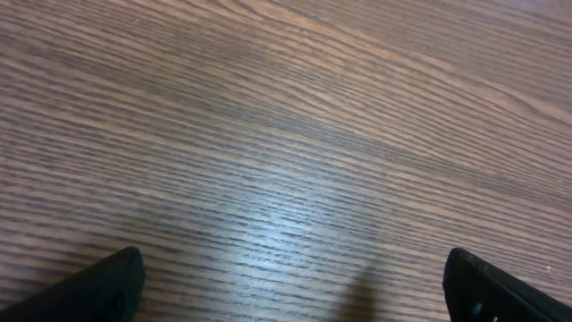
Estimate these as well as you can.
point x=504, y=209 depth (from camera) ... 160 mm.
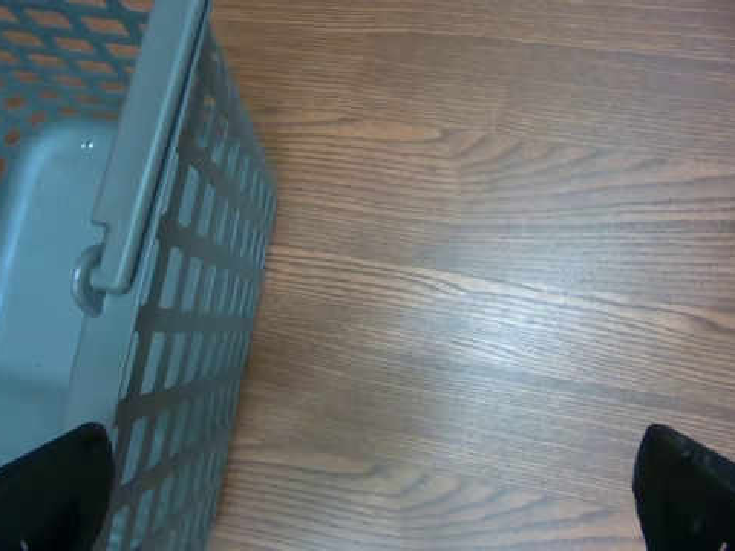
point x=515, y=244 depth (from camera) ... 409 mm.
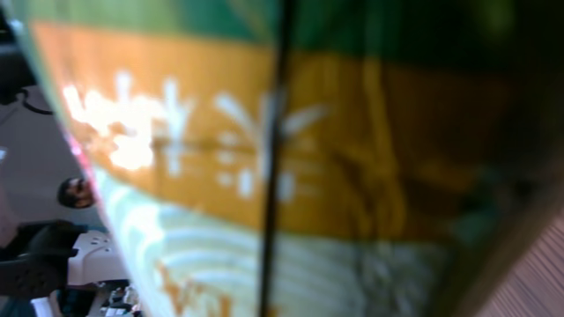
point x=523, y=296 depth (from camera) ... 236 mm.
